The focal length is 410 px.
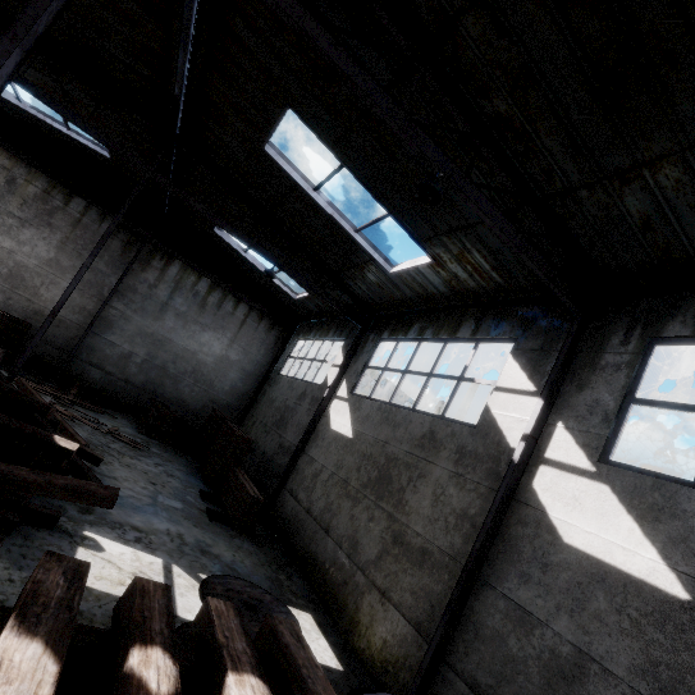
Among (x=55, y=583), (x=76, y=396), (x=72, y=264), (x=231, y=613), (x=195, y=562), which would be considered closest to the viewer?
(x=55, y=583)

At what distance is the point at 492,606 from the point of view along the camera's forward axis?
5849 millimetres

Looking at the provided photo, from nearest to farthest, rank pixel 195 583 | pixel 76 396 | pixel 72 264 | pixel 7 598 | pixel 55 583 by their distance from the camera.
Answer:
pixel 55 583
pixel 7 598
pixel 195 583
pixel 76 396
pixel 72 264

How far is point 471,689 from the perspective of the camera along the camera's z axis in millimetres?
5434

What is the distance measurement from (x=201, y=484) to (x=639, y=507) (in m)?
12.0

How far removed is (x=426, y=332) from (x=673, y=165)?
6.66 m

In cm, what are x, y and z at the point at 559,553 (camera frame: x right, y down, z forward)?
(293, 286, 553)

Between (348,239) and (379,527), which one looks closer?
(379,527)

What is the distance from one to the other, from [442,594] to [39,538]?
6334 mm

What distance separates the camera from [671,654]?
4.15 metres

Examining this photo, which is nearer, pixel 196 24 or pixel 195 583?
pixel 195 583

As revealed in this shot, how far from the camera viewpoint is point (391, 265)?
11.4 metres

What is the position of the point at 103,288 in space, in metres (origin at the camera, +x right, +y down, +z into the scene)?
(-10.69, -2.51, 17.92)

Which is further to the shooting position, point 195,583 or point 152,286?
point 152,286

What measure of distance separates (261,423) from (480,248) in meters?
12.9

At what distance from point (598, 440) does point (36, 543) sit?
328 inches

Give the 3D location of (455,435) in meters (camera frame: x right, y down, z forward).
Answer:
(2.20, 1.83, 8.33)

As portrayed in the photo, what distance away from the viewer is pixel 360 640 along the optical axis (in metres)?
7.37

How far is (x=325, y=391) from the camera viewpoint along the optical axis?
14.6 metres

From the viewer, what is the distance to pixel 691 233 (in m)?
5.70

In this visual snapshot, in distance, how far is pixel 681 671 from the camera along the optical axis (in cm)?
402

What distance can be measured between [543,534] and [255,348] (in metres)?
17.0

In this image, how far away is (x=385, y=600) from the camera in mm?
7411
